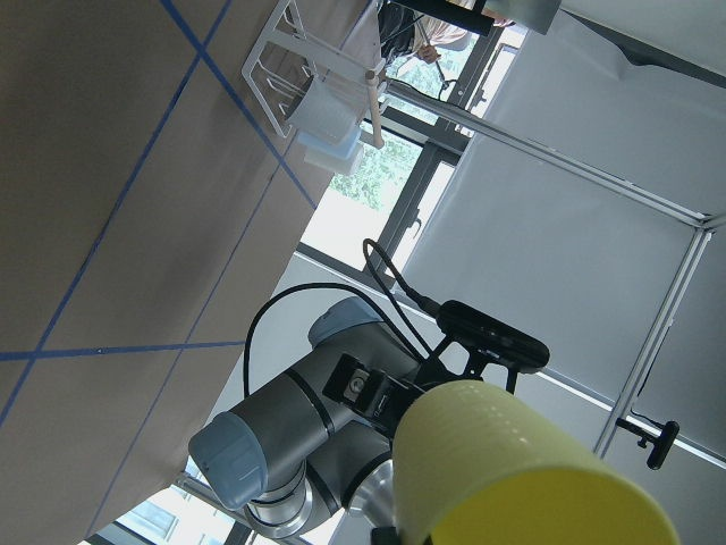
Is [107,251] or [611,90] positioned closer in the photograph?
[107,251]

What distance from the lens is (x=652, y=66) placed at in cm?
274.1

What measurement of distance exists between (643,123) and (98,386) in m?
2.836

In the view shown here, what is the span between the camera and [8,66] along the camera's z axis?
0.401m

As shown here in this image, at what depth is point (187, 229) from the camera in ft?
2.598

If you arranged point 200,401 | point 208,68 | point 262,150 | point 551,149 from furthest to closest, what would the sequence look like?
1. point 551,149
2. point 200,401
3. point 262,150
4. point 208,68

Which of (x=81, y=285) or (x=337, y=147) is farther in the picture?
(x=337, y=147)

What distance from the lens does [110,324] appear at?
0.713m

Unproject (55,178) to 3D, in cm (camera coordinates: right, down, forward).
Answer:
(-29.2, -9.2, 49.9)

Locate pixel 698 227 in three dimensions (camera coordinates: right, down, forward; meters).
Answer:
(0.843, -0.121, 1.326)

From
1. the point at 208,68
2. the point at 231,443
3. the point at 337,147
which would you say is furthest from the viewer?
the point at 337,147

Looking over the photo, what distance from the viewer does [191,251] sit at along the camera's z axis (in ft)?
2.750

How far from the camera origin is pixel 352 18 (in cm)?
102.5

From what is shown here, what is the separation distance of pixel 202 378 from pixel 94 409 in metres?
0.411

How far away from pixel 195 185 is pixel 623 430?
126.5cm

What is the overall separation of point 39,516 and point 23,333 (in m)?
0.380

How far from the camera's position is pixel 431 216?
272.4 cm

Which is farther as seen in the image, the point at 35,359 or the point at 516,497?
the point at 35,359

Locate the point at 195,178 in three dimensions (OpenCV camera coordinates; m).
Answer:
(-0.238, -0.137, 0.747)

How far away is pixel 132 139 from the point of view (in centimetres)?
57.9

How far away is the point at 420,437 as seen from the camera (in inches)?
7.29

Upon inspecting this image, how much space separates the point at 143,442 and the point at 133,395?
18.9 cm

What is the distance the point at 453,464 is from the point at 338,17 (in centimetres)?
95.8
